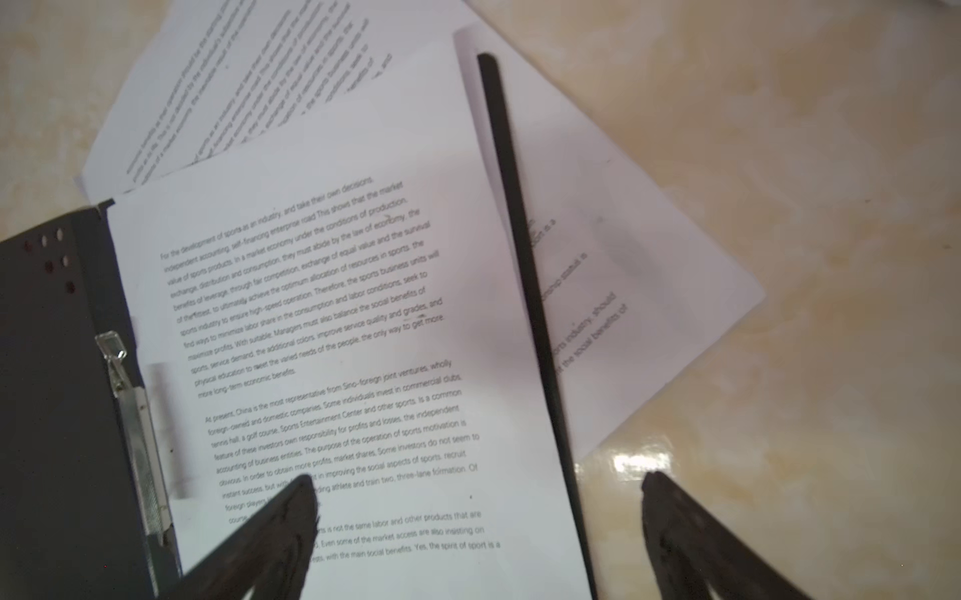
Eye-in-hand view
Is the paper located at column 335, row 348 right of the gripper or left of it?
left
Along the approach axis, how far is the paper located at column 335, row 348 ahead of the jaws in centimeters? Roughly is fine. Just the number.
8
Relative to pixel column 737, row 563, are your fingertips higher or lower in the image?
higher
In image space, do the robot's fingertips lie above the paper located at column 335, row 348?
no
